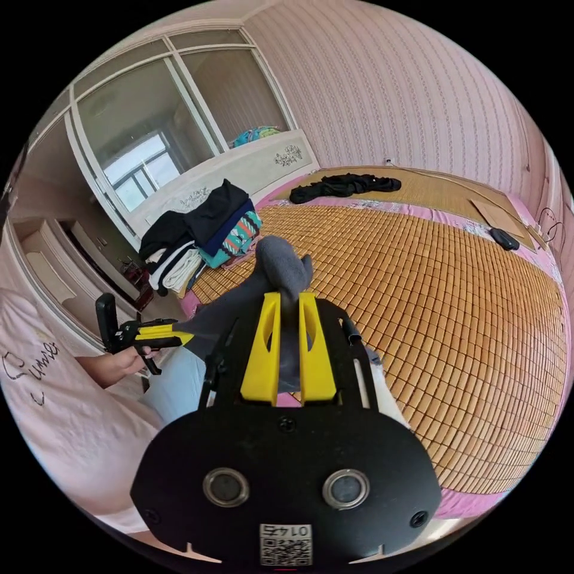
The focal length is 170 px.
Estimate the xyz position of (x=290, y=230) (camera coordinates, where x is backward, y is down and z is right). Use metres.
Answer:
(-0.861, -0.326, 0.028)

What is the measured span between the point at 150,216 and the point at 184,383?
114.0cm

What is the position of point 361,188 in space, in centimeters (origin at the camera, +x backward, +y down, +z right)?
(-92.5, -68.7, 50.2)

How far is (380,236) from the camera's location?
600 millimetres

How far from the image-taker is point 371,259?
0.543m

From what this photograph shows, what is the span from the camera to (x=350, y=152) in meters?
1.374

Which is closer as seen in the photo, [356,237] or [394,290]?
[394,290]

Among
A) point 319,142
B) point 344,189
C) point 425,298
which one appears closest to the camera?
point 425,298

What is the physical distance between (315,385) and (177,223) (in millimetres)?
930

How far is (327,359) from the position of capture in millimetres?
70

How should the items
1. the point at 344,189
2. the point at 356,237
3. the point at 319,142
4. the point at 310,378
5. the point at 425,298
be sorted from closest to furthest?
the point at 310,378, the point at 425,298, the point at 356,237, the point at 344,189, the point at 319,142

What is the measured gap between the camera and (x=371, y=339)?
37.6 centimetres

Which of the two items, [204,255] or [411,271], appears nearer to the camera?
[411,271]

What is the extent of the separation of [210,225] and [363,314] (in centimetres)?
71.7

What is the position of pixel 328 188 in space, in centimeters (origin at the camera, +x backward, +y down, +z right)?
(-100.4, -71.0, 29.4)

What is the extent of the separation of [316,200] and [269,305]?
1.159m

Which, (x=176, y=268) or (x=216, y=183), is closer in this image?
(x=176, y=268)

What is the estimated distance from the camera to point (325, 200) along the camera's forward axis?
994 mm

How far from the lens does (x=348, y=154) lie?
1.397m

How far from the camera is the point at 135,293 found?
276.4 cm

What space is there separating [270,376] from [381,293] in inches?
19.01

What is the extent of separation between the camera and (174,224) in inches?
27.56

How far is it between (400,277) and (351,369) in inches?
20.37
